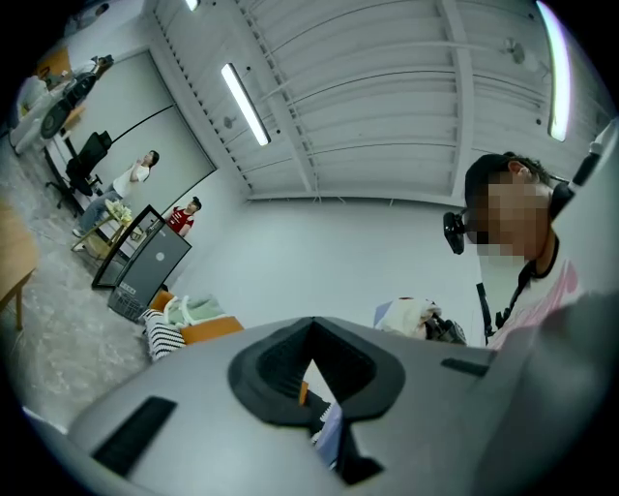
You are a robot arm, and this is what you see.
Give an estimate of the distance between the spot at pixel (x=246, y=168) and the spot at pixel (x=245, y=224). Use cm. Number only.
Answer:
102
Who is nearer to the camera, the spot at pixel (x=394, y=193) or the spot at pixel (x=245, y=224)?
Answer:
spot at pixel (x=394, y=193)
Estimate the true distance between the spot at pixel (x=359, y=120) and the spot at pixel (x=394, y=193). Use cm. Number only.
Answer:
77
